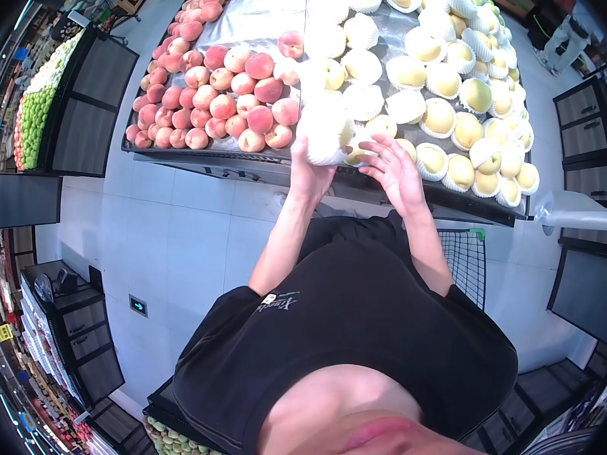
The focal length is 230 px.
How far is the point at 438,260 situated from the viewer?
384 mm

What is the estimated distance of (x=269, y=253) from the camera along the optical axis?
42.7 cm

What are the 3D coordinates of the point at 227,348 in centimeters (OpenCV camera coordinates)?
(-8.8, 14.1, 23.5)

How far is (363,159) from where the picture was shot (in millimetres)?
401

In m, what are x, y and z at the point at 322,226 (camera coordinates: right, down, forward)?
(0.046, -0.002, 0.577)

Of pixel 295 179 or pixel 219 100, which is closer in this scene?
pixel 295 179

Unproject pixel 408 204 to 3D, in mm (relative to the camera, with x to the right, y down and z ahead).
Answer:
(176, -38, 361)

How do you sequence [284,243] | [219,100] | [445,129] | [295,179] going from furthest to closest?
[219,100], [445,129], [284,243], [295,179]

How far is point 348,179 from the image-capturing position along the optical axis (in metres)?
1.468

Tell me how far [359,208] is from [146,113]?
1.479m

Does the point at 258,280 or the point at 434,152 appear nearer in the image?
the point at 258,280

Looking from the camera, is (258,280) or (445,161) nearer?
(258,280)

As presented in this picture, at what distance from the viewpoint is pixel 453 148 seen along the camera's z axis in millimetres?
563

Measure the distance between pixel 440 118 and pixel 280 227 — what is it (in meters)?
0.497

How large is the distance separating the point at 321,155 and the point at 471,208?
66.5 centimetres

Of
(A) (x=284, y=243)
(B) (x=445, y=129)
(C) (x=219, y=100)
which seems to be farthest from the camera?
(C) (x=219, y=100)

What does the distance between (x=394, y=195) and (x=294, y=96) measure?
16.30 inches

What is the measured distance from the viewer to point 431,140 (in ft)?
1.844

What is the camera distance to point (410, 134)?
577 millimetres

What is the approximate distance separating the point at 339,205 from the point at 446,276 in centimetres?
122.4

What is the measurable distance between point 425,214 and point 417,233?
0.130 feet

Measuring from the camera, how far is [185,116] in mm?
622

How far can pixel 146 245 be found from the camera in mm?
1903
